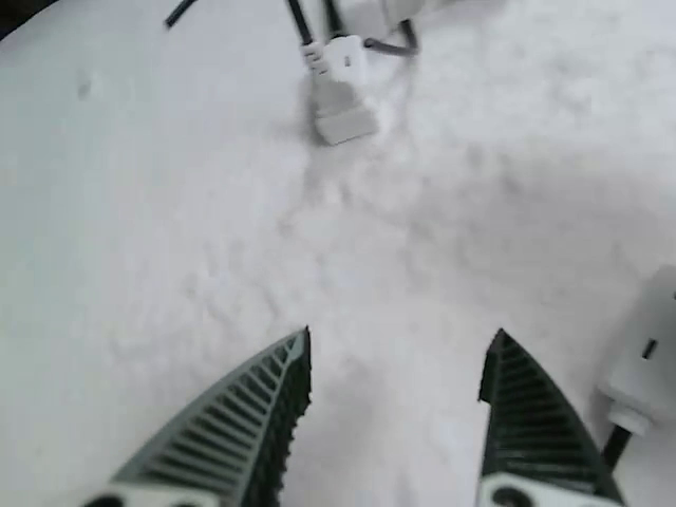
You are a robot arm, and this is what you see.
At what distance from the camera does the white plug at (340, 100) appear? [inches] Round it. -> The white plug at (340, 100) appears at a camera distance of 9 in.
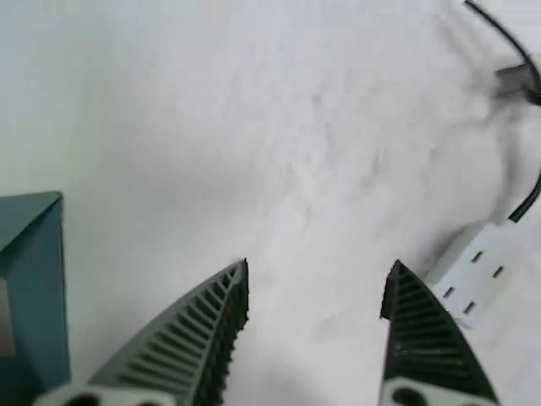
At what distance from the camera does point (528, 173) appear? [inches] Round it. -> Point (528, 173) appears at a camera distance of 8 in.
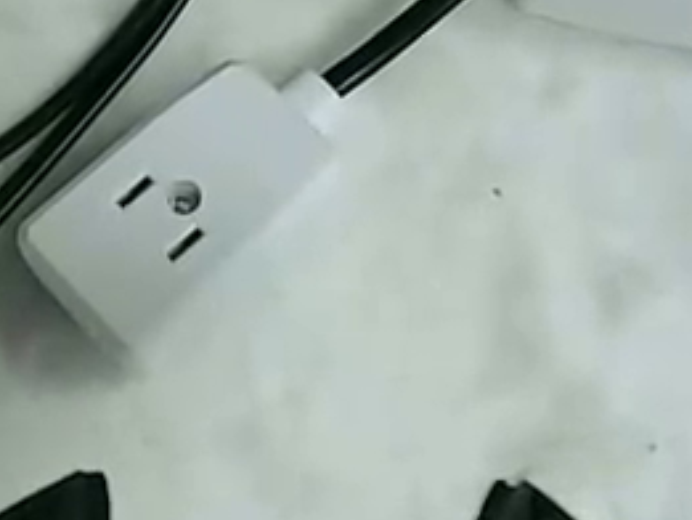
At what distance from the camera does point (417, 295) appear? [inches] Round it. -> Point (417, 295) appears at a camera distance of 8 in.
